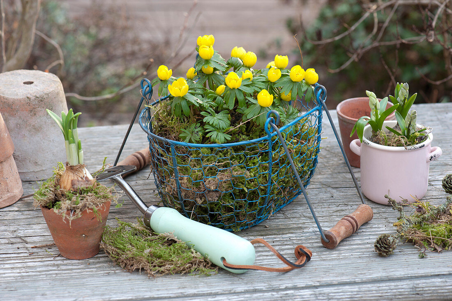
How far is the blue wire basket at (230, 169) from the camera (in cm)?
150.1
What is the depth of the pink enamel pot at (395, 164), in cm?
155.0
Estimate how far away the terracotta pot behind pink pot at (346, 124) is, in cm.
168.6
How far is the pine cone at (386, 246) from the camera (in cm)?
146.7
